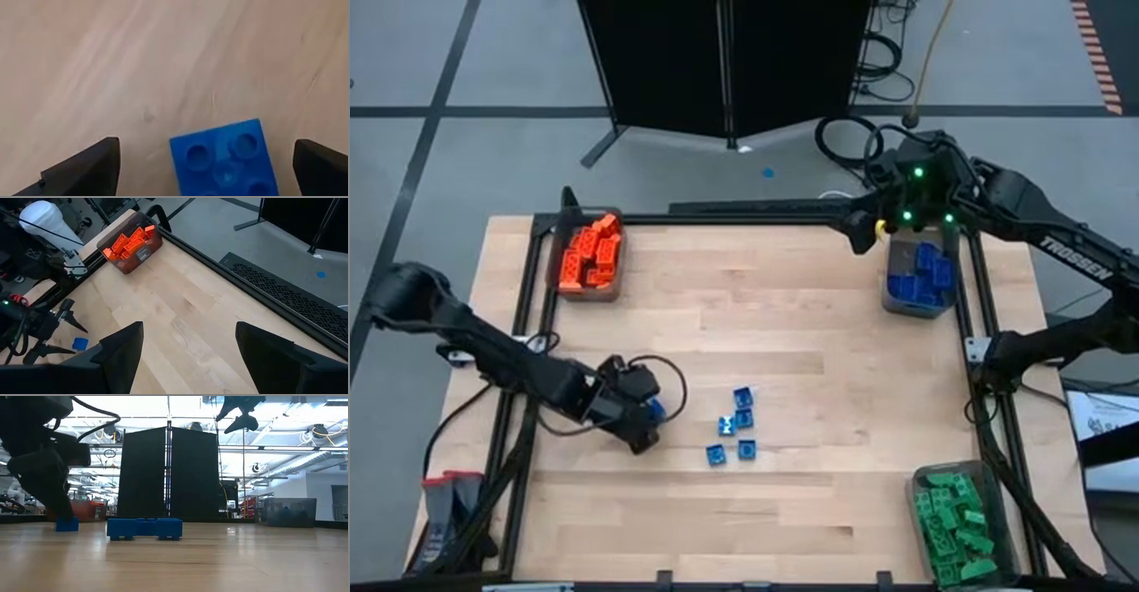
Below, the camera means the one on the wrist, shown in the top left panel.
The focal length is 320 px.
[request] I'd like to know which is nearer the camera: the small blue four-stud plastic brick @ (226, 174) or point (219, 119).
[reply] The small blue four-stud plastic brick @ (226, 174)
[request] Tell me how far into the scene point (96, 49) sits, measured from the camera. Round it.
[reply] 13 cm
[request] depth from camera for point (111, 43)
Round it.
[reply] 13 cm
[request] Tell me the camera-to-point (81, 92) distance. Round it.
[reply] 13 cm
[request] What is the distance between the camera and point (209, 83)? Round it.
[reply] 13 cm
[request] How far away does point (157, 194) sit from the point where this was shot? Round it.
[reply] 12 cm
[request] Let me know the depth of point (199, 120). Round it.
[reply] 13 cm
